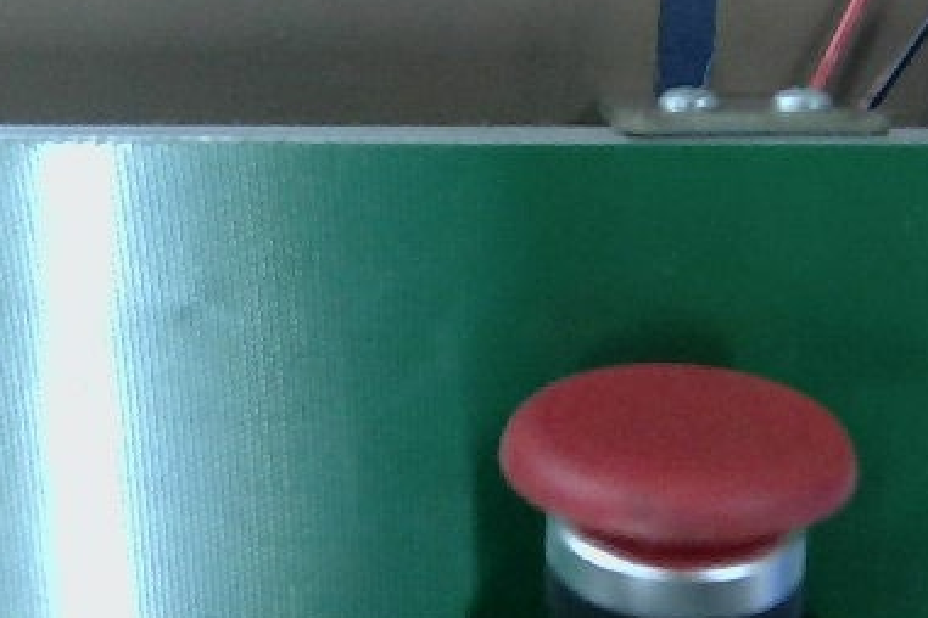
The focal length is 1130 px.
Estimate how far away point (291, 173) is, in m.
0.142
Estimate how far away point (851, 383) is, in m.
0.147
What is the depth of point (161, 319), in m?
0.147
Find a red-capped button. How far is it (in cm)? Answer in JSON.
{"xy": [678, 463], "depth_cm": 12.9}
